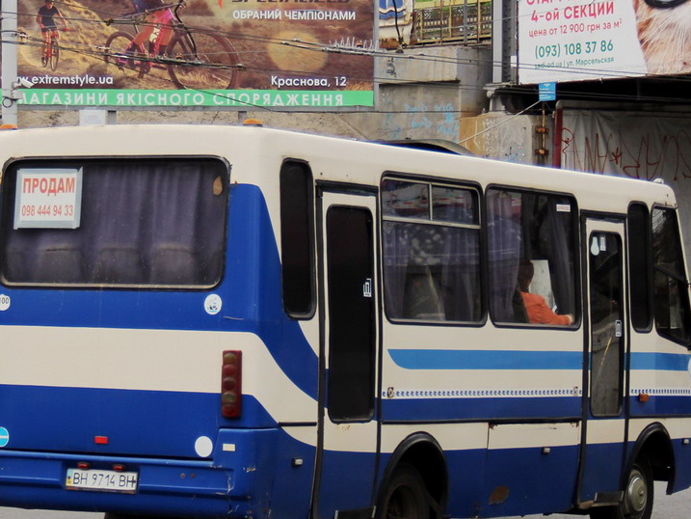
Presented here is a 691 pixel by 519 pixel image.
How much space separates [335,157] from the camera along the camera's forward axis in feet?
28.2

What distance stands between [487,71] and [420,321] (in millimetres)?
21028

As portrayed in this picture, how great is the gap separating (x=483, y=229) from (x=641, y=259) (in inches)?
88.1

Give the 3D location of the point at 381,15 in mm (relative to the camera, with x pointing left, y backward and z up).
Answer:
(-777, -33354, 5302)

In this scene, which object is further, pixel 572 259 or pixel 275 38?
pixel 275 38

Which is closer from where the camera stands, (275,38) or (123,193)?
(123,193)

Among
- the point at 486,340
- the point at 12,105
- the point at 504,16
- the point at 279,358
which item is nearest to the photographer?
the point at 279,358

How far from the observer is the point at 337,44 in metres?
30.9

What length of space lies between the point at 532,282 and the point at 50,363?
3.41m

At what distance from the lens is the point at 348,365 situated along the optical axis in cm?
856

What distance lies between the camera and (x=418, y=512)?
9248 millimetres

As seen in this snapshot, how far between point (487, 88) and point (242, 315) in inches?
846

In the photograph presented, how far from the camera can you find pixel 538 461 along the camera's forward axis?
10.2 m

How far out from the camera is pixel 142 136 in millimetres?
8400

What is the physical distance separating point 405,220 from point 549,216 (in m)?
1.66

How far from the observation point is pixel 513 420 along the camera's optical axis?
996cm

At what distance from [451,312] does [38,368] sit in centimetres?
256

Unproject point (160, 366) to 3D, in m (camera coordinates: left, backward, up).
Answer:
(0.99, -8.14, -0.57)

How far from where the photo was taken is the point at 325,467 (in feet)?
27.4

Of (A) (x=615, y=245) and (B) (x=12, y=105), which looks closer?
(A) (x=615, y=245)

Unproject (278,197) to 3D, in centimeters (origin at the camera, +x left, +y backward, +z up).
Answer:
(36, -814, 33)

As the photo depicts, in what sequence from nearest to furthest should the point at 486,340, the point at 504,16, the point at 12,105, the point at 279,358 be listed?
the point at 279,358
the point at 486,340
the point at 12,105
the point at 504,16

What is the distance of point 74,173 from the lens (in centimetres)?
859
